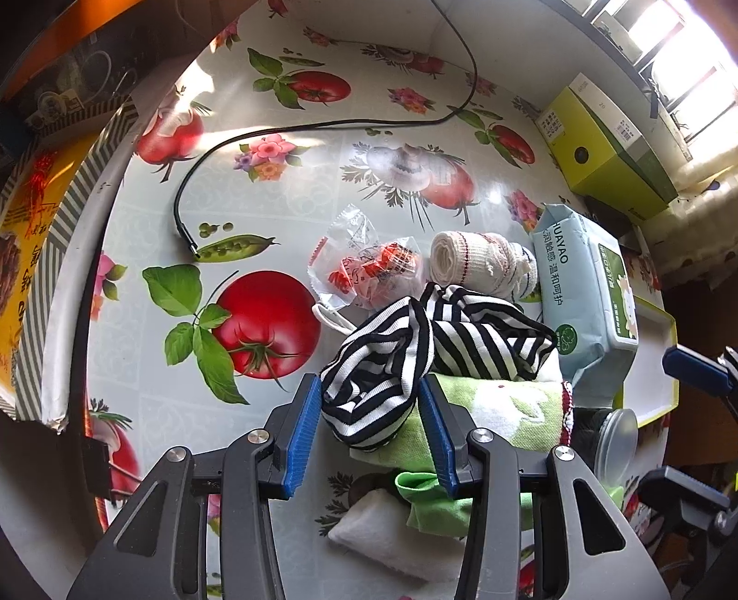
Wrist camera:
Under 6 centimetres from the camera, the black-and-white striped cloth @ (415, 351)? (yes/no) no
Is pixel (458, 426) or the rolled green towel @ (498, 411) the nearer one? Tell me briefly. Pixel (458, 426) is in front.
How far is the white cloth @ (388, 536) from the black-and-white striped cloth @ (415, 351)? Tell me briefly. It comes to 11.6 centimetres.
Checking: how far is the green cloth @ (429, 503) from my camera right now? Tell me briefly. 10.6 centimetres, roughly.
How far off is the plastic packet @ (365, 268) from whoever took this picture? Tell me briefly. Roughly 16.0 centimetres.
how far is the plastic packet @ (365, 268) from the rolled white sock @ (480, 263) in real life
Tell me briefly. 7.2 centimetres
